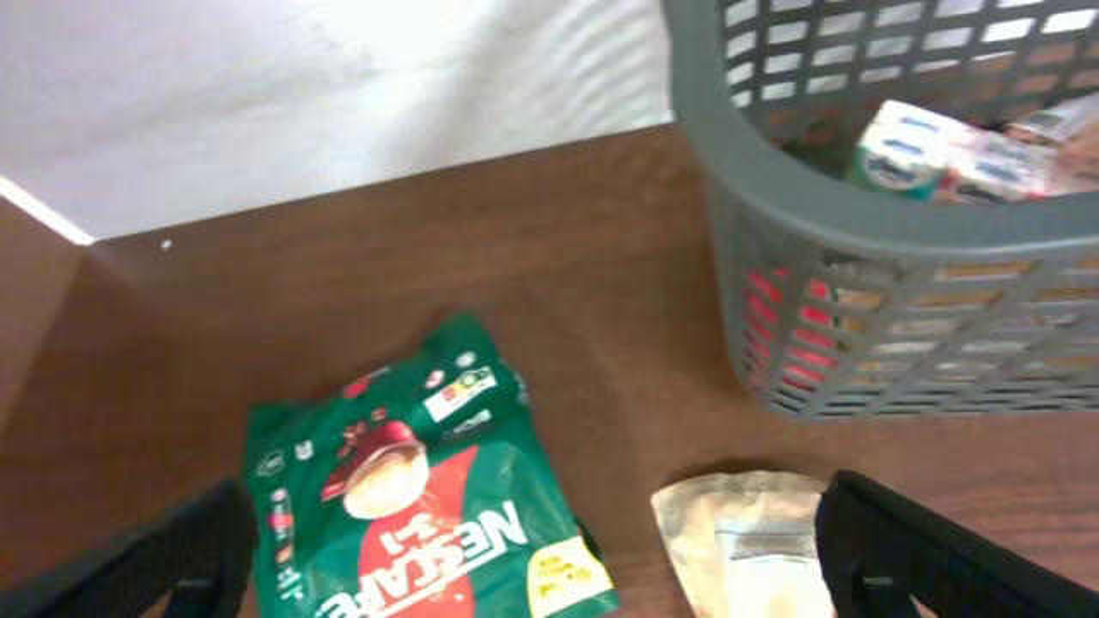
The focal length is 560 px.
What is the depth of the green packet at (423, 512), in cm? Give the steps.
True span ≈ 18.9 cm
Edges: (256, 586), (545, 458)
Span in the image = sqrt((545 - 256)^2 + (586 - 458)^2) = 316 px
Depth = focal length * true span / span in the image = 560 * 18.9 / 316 = 33.5 cm
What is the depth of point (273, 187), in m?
0.593
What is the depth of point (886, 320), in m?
0.208
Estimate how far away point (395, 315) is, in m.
0.503
